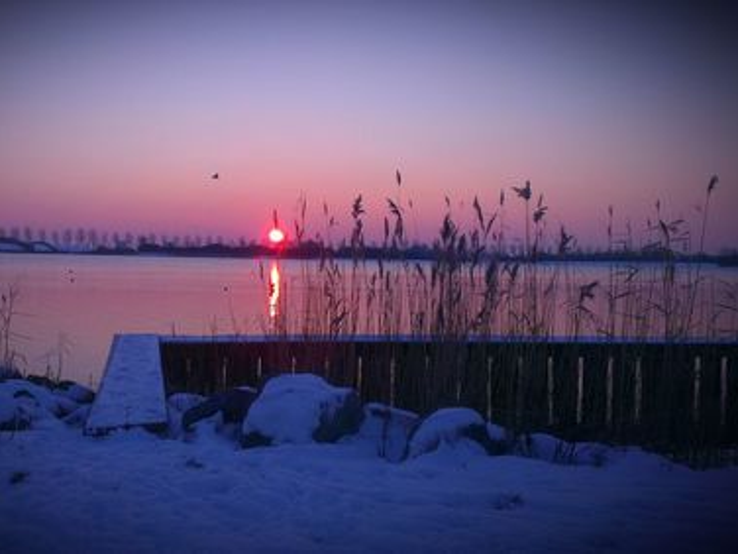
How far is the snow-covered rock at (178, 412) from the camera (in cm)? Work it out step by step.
Edges: (193, 393), (168, 436)
True size ≈ 38.1 cm
Apparent size = √((193 − 168)² + (436 − 393)²) = 50 px
Focal length ≈ 640 px
Distance = focal length × true size / apparent size = 640 × 38.1 / 50 = 487.7 cm
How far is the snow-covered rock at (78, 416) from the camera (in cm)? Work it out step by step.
Edges: (67, 425), (90, 406)
True size ≈ 20.1 cm
Apparent size = √((90 − 67)² + (425 − 406)²) = 30 px
Distance = focal length × true size / apparent size = 640 × 20.1 / 30 = 428.8 cm
